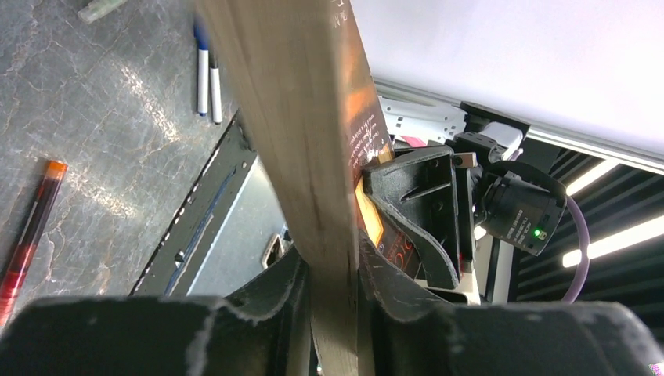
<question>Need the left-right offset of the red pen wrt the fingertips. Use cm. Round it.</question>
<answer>For the red pen: 20 cm to the left.</answer>
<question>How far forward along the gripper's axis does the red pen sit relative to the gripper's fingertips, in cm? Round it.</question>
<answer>Estimated 3 cm.</answer>
